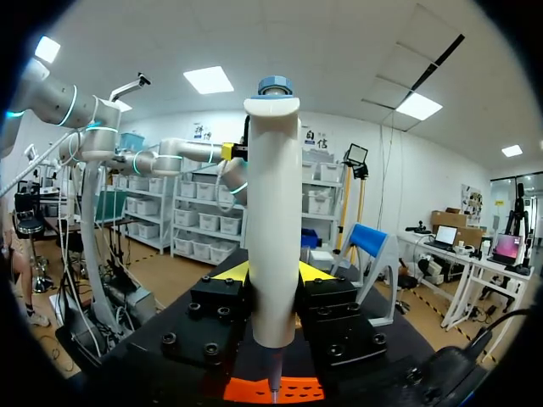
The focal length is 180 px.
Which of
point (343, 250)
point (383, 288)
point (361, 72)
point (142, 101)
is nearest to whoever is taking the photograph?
point (343, 250)

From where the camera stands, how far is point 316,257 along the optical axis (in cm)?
83.9

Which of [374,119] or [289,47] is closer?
[289,47]

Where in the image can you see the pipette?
[273,212]

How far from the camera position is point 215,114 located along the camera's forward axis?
2.913 metres

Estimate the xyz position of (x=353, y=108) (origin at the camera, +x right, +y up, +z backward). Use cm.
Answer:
(122.7, 141.1, -237.7)

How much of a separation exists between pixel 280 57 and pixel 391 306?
2.214m

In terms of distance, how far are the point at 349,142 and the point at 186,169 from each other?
101.73 inches

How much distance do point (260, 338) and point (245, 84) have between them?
2.687 metres

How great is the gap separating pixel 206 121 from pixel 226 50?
5.551 ft

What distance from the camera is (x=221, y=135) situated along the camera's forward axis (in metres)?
2.887

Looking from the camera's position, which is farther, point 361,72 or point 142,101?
point 142,101

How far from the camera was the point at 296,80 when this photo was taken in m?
1.958

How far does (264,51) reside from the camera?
4.738 feet

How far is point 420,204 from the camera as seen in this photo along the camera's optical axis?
248.9 cm

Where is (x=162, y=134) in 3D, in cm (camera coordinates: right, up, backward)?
(-235.0, 133.8, -302.4)

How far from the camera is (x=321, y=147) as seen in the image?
2.707 meters

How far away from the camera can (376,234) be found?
0.434m
